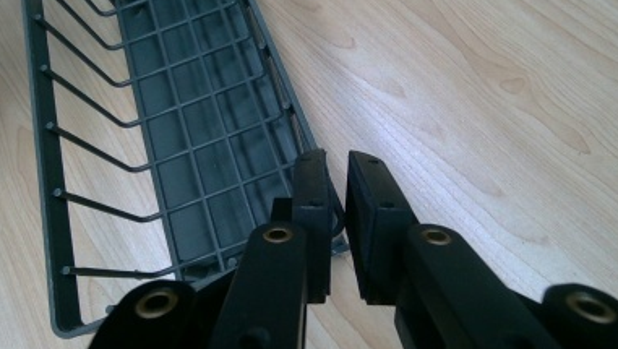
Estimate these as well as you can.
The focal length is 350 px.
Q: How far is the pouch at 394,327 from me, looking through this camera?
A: Not visible.
